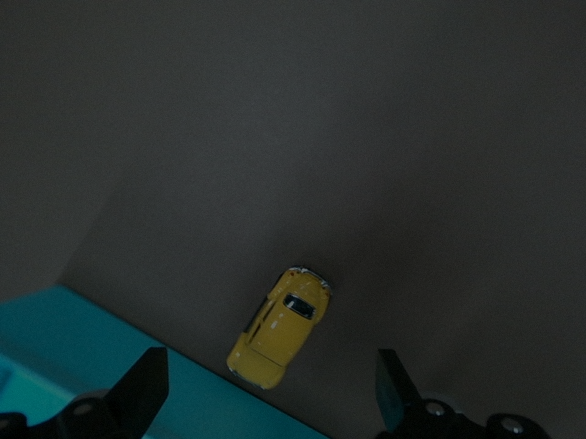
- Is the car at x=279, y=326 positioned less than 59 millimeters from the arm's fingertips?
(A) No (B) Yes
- A
